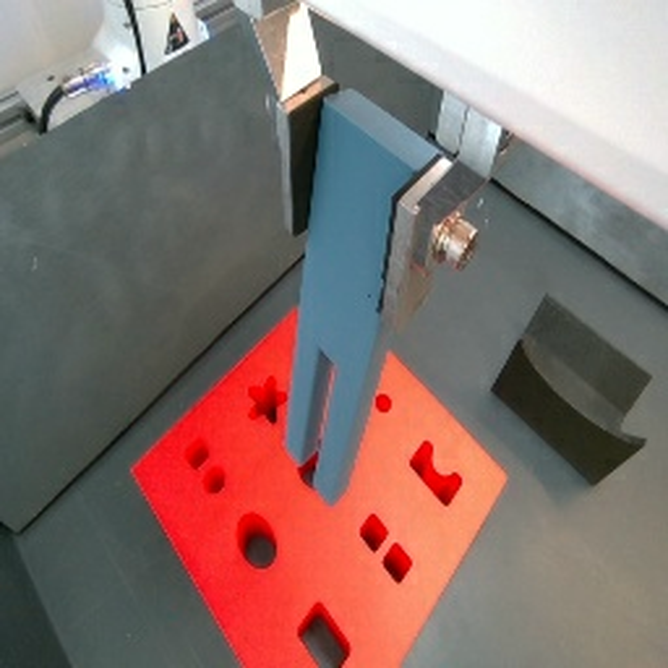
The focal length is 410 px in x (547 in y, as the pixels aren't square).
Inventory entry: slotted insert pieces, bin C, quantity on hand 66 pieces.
Of the spot at (x=478, y=570) and the spot at (x=210, y=181), which has the smaller depth? Answer in a sentence. Between the spot at (x=210, y=181) and the spot at (x=478, y=570), the nearer to the camera turns out to be the spot at (x=478, y=570).
What depth would a depth sensor at the camera report for the spot at (x=79, y=470), in meters? Answer in a sentence. The spot at (x=79, y=470) appears at a camera distance of 0.38 meters.
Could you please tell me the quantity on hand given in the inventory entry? The quantity on hand is 66 pieces.
camera to the red board at pixel (x=314, y=512) distance pls
Give it in meters. Answer in a sentence. The distance between the camera and the red board at pixel (x=314, y=512) comes out to 0.33 meters.
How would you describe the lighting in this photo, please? Bright and fairly even.
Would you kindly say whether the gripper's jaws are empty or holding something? The jaws are holding a blue-grey piece with a slot at its lower end.
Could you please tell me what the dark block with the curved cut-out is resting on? It is resting on the grey floor of the work area.
